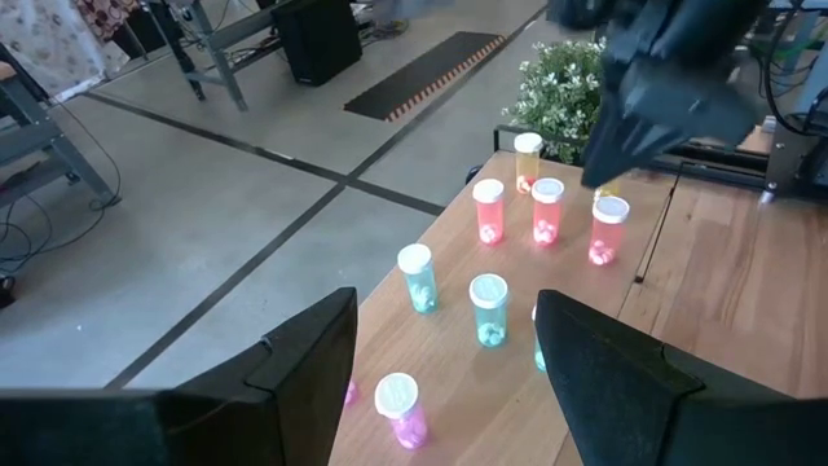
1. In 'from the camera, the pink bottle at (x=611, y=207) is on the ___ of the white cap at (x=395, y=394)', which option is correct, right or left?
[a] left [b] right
b
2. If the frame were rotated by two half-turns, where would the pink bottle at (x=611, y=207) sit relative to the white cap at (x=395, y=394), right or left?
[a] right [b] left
a
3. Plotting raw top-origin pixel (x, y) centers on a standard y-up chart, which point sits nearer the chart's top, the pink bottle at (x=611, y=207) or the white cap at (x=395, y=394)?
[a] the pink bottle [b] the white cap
b
